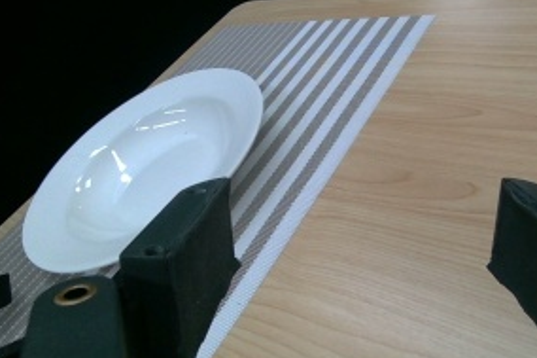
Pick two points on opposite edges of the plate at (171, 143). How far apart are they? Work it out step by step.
Real span ≈ 20.6 cm
Opposite edges: (25, 253), (254, 82)
Span in the image = √((254 − 25)² + (253 − 82)²) = 286 px
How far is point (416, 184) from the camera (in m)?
0.251
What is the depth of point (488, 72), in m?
0.295
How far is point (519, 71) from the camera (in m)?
0.285
